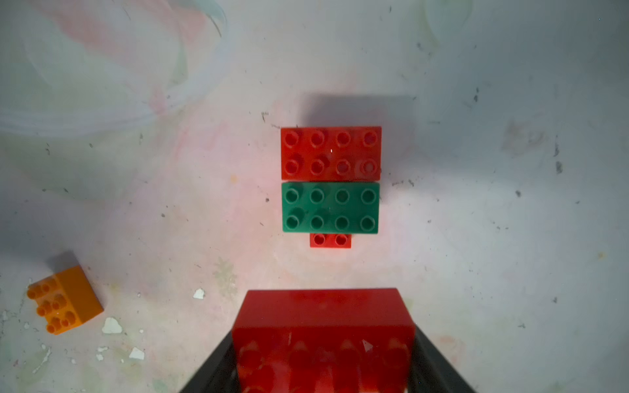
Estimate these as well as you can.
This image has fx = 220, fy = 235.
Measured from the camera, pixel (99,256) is 0.21 m away.
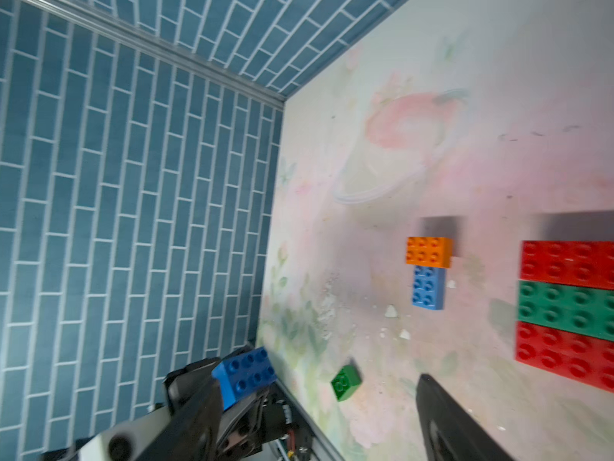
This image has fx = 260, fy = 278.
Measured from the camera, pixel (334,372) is 0.47 m away.
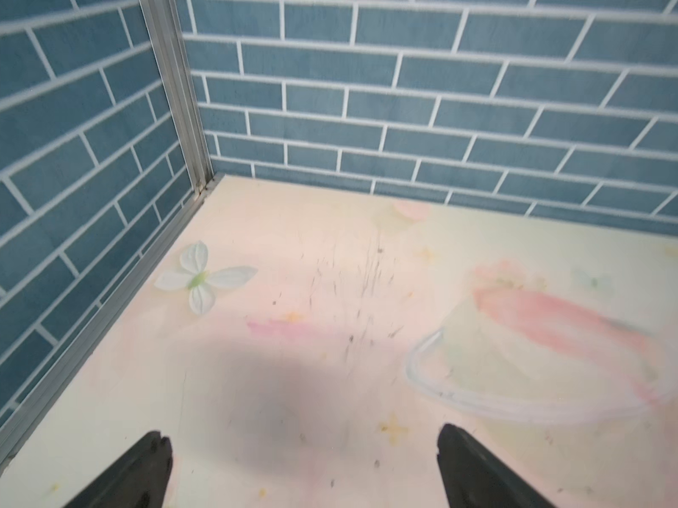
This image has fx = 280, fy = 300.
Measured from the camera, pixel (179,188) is 0.46 m away.
